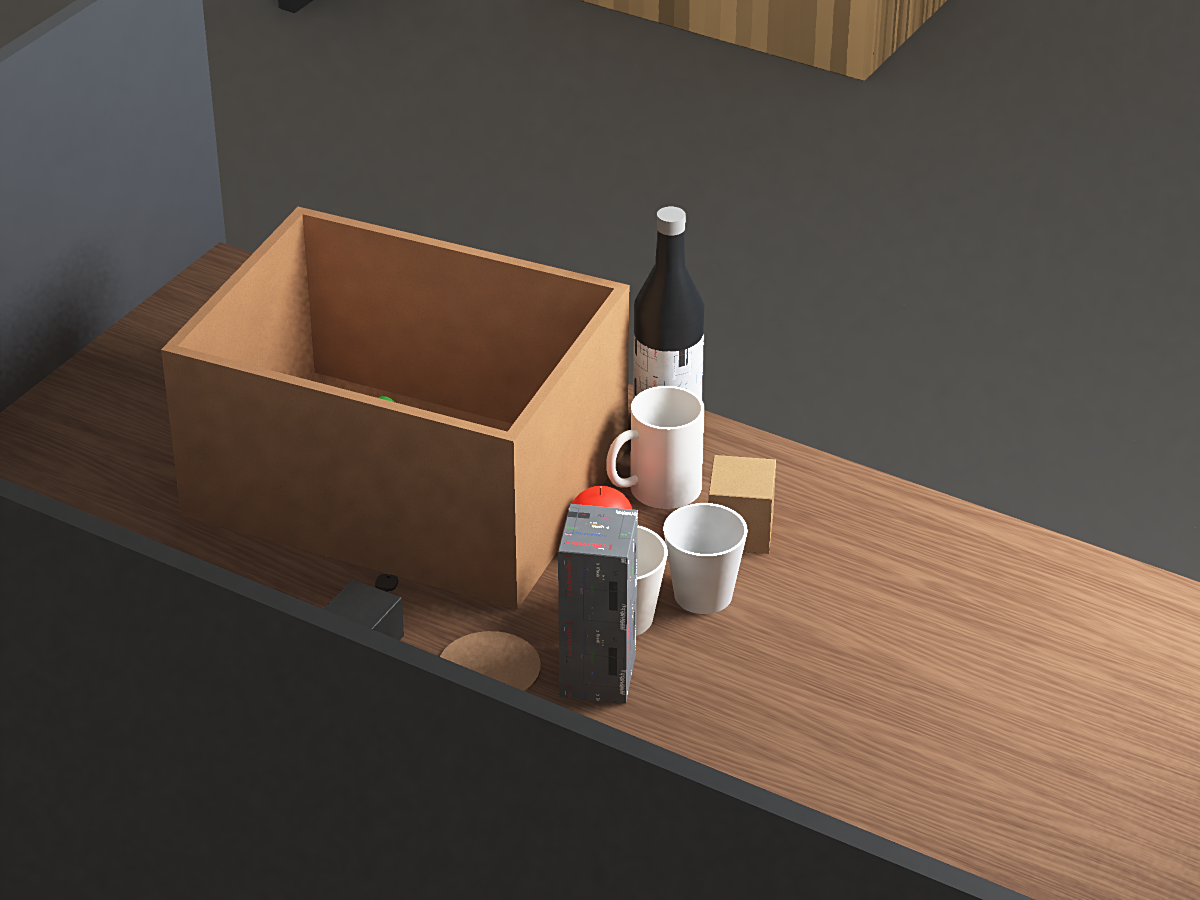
> Is pixel 501,687 further away from the camera than the cup near 704,555?
No.
> Of pixel 826,366 and the box near 746,495, which is a longer way from the camera? Tell me briefly.
Pixel 826,366 is further.
> What's the distance from my viewpoint to the bottle near 668,315? Roughly is fine. Tell me briefly.
The camera is 287 cm from the bottle near 668,315.
> Checking: how far is pixel 467,1 from my camera right now? Roughly is fine. Tell me briefly.
Pixel 467,1 sits about 549 cm away.
> Compare the depth of pixel 708,394 and pixel 1169,740; which is closer to the camera? Tell me briefly.
That's pixel 1169,740.
> From the camera, how far is pixel 876,763? Roughly is fine. Tell me briefly.
Roughly 261 cm.
